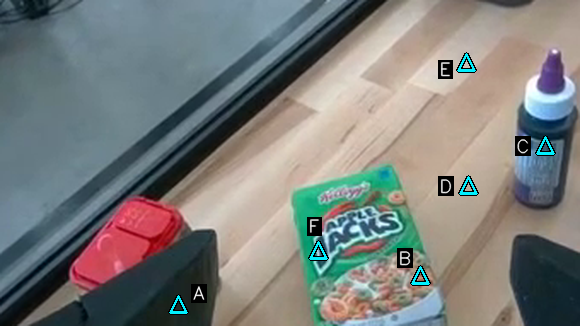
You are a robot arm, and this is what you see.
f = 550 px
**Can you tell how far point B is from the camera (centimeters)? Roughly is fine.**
32 cm

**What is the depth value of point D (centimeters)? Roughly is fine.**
40 cm

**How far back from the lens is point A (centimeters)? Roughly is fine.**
8 cm

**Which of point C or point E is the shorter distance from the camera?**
Point C

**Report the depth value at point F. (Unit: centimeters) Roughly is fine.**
34 cm

